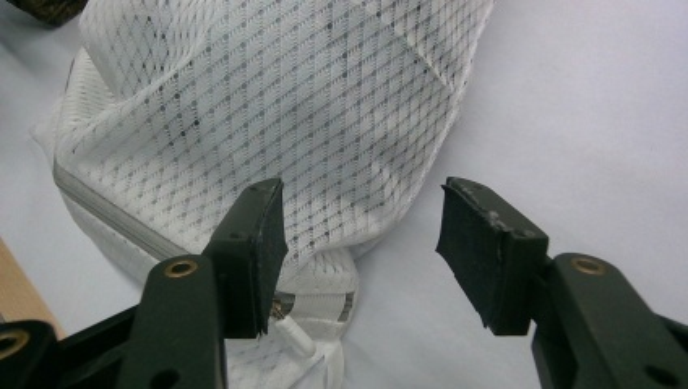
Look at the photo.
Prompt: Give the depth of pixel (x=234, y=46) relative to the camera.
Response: About 12.7 cm from the camera.

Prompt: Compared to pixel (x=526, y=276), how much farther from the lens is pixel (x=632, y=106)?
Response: Pixel (x=632, y=106) is farther by 11.7 cm.

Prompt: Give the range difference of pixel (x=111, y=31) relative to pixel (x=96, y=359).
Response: Estimated 9.4 cm.

